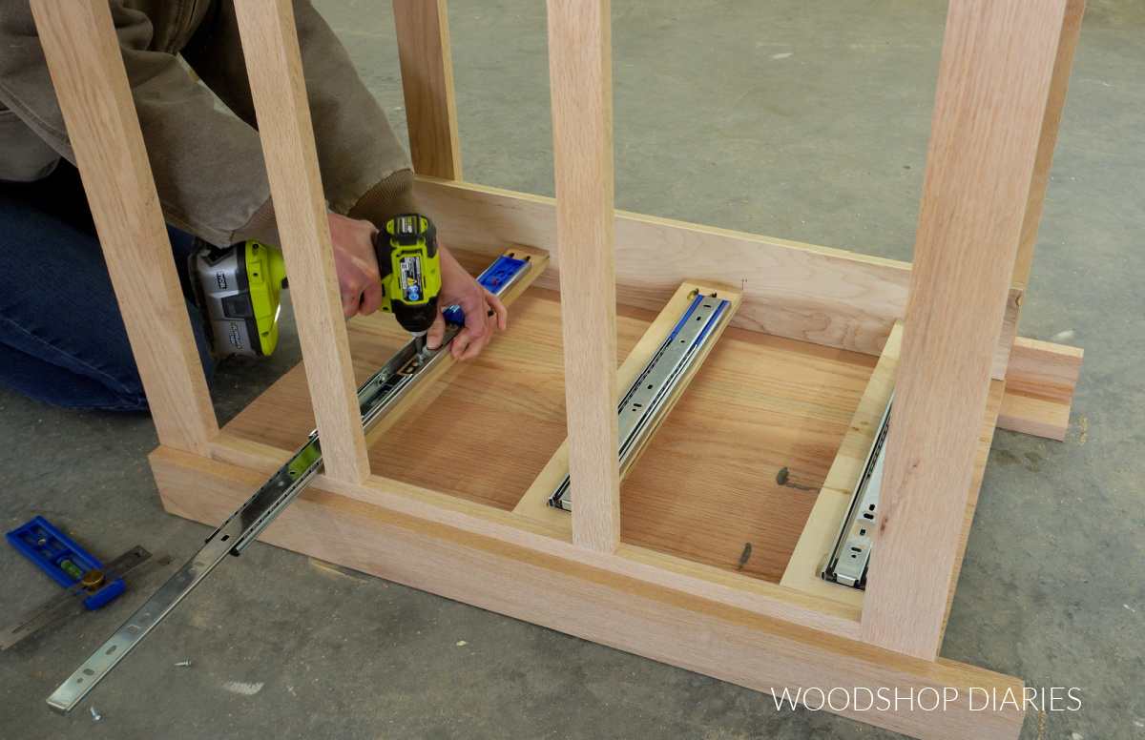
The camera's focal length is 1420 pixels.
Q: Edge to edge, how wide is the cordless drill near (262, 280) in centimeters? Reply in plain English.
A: It measures about 7.7 centimeters.
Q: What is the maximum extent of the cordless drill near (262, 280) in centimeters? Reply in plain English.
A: 19.7 centimeters end to end.
